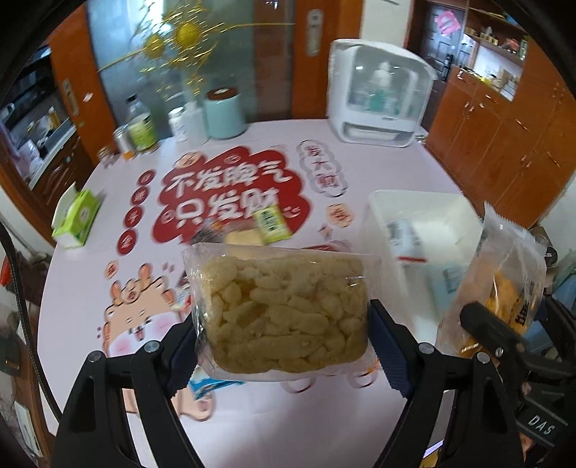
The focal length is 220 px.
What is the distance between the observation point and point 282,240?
378 mm

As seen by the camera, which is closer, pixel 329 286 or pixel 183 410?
pixel 329 286

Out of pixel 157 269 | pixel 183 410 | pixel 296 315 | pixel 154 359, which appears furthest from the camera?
pixel 157 269

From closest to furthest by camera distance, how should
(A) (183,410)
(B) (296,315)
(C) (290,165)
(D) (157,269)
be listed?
(B) (296,315) → (A) (183,410) → (D) (157,269) → (C) (290,165)

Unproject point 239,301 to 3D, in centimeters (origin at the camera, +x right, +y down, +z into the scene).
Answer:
(-1.9, 2.3, 8.5)

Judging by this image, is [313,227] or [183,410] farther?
[313,227]

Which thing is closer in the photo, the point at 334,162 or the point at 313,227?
the point at 313,227

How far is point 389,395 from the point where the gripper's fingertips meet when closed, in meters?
0.261

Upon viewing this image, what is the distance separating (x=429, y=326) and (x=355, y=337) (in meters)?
0.301

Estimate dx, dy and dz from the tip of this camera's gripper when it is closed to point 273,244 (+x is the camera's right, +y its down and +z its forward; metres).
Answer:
(-0.022, -0.034, 0.241)

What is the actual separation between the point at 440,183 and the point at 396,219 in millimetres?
315

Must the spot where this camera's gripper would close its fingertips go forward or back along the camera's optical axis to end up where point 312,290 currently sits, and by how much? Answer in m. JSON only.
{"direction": "back", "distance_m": 0.039}

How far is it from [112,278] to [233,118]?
482 millimetres

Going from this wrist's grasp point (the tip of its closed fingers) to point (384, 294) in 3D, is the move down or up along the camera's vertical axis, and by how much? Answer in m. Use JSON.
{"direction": "down", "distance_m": 0.041}

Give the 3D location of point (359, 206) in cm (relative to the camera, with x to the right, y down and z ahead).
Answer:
(14.8, -7.7, 42.8)

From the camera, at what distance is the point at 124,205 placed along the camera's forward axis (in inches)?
16.74

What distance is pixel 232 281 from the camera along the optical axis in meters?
0.086

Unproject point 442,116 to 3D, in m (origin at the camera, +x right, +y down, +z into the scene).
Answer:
(1.468, -1.202, 1.432)

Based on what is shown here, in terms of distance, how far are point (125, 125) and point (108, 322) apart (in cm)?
54.0

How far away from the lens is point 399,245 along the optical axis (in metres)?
0.313

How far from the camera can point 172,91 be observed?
0.488 metres

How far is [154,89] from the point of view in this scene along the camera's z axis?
46.0 cm

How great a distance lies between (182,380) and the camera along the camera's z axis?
0.216 feet

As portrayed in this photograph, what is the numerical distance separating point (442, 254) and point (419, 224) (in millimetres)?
78

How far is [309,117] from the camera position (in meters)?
0.644

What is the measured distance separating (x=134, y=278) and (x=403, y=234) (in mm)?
466

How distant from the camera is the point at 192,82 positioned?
477 mm
